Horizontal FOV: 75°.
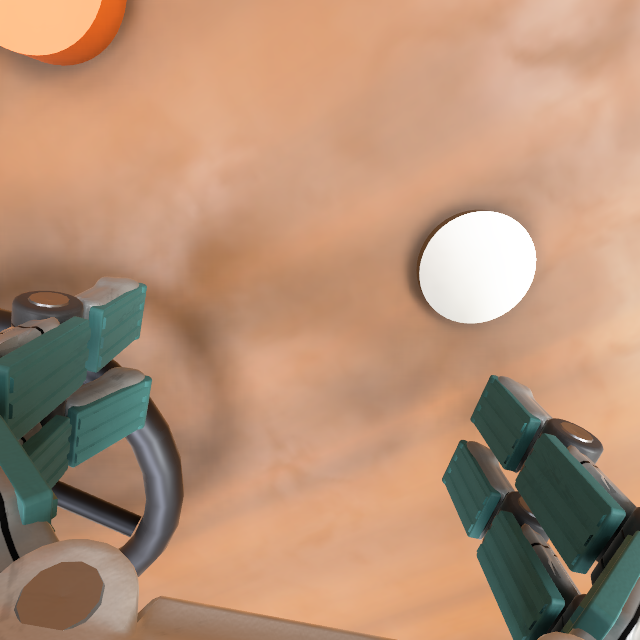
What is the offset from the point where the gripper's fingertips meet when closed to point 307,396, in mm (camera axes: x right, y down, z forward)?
(-1, 10, 41)

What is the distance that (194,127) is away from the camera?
0.150 metres

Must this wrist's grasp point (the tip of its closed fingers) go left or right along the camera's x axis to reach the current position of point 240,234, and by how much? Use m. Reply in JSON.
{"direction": "left", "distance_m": 0.027}

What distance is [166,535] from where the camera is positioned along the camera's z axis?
15.9 centimetres

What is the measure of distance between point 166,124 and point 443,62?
0.100 meters

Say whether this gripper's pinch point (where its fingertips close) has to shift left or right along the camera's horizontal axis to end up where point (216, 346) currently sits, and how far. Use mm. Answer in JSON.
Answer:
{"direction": "left", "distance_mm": 41}

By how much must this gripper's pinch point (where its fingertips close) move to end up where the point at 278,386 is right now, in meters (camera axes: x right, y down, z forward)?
(-0.014, 0.005, 0.040)

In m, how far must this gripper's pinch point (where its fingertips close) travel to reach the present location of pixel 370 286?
0.051

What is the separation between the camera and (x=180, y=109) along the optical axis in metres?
0.149

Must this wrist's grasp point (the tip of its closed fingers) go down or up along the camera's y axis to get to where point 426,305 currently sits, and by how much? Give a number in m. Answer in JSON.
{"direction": "up", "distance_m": 0.031}

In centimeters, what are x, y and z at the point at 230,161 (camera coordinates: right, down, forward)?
(-3.3, -5.9, 15.4)

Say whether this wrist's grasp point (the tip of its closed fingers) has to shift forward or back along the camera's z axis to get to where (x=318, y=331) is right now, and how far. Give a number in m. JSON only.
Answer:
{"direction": "forward", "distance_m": 0.030}

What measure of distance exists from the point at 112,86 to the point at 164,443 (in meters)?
0.128

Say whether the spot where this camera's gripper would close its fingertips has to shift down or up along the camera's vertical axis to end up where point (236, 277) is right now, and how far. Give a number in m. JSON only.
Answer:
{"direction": "up", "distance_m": 0.042}

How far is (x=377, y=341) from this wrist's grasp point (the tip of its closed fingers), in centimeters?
4.5

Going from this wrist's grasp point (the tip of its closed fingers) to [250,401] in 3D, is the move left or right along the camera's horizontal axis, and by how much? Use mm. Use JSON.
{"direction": "left", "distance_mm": 28}

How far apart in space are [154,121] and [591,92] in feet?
0.505

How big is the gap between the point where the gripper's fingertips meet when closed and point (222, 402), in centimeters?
6.1

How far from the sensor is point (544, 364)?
0.178 meters

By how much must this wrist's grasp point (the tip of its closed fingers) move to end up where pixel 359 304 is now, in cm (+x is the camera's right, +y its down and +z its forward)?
(2.1, -3.2, 2.5)
